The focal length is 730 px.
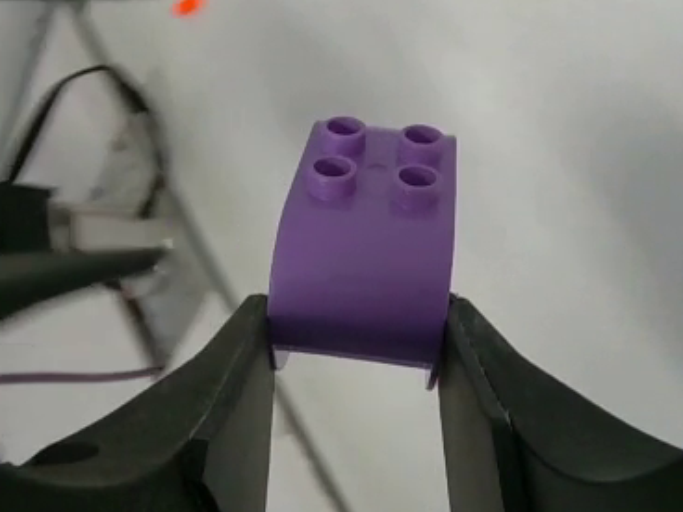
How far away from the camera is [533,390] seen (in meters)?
0.093

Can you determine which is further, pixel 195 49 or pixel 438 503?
pixel 195 49

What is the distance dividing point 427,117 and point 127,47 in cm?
37.5

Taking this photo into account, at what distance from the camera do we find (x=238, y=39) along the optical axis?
1.775 feet

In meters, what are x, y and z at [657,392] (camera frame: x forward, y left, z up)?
(0.321, -0.140, -0.060)

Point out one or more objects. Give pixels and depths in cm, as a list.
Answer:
- purple lego [368,243]: 12.9 cm

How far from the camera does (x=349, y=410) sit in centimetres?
46.8

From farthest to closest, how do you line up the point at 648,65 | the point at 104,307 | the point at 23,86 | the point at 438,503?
the point at 23,86 → the point at 104,307 → the point at 438,503 → the point at 648,65

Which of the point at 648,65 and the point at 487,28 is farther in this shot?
the point at 487,28

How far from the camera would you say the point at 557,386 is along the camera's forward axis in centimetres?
9.6

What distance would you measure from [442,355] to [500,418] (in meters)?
0.048

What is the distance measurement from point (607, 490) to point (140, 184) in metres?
0.617

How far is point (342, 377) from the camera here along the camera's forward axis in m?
0.473

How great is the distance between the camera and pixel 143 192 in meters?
0.625

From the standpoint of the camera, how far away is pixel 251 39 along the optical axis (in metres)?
0.529

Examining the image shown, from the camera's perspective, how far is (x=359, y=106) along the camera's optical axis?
1.478 ft

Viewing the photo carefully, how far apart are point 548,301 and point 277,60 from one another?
0.263 meters

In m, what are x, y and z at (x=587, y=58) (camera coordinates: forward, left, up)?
(0.337, -0.117, 0.094)
